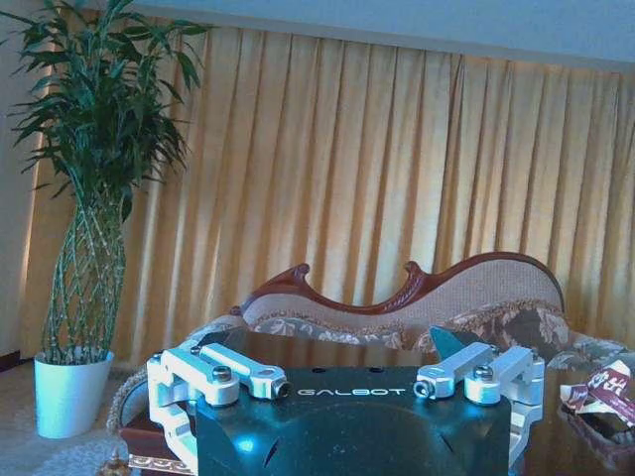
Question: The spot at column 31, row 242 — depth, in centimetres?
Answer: Approximately 250.5 centimetres.

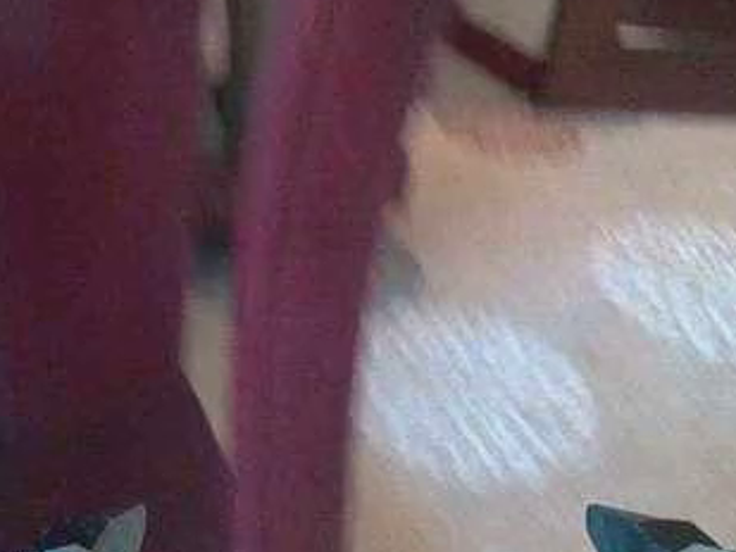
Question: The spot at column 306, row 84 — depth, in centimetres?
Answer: Approximately 38.9 centimetres.

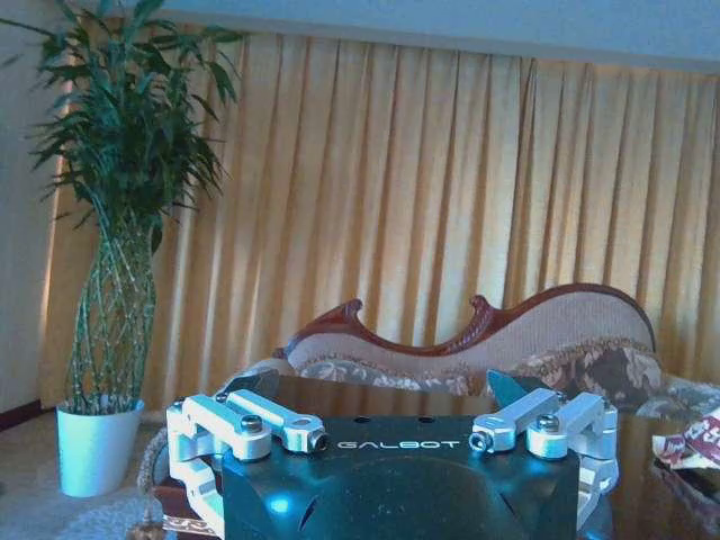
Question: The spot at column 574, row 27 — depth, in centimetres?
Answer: Approximately 211.6 centimetres.

